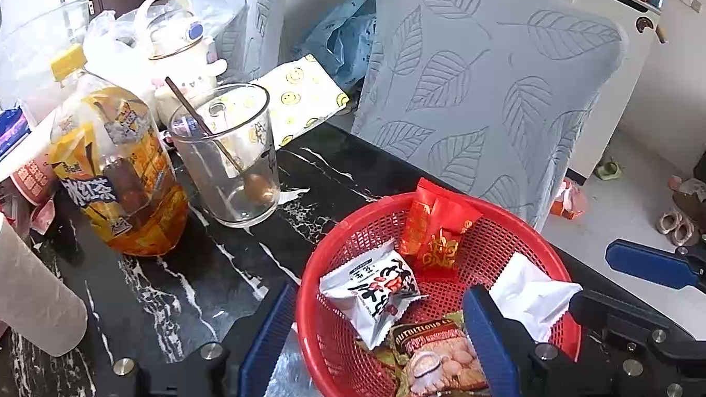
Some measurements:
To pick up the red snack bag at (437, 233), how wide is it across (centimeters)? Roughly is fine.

It measures about 4 cm.

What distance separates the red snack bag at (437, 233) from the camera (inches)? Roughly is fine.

About 9 in.

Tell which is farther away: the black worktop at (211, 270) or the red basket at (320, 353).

Looks like the black worktop.

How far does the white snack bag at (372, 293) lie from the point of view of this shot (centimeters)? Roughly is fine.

19 cm, roughly.

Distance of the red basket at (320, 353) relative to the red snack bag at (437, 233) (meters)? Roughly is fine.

0.11 m or so.

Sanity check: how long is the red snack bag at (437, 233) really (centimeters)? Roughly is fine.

6 cm or so.

